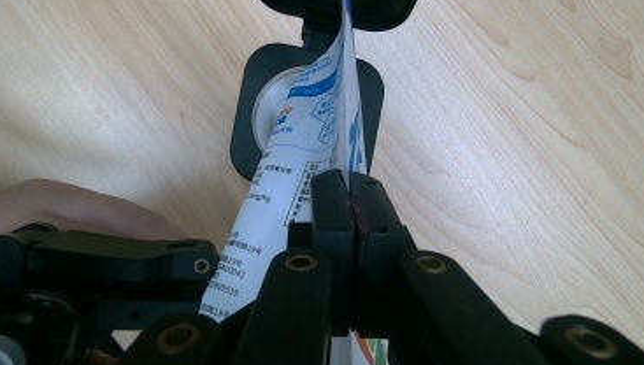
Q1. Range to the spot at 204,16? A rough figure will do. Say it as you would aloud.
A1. Twenty-seven centimetres

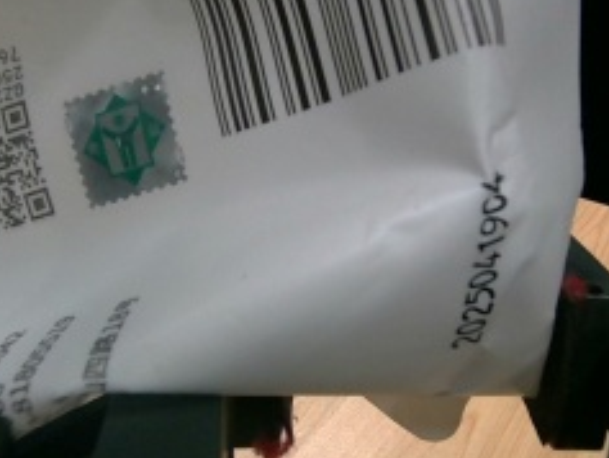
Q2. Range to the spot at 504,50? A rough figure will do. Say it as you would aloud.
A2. Six centimetres

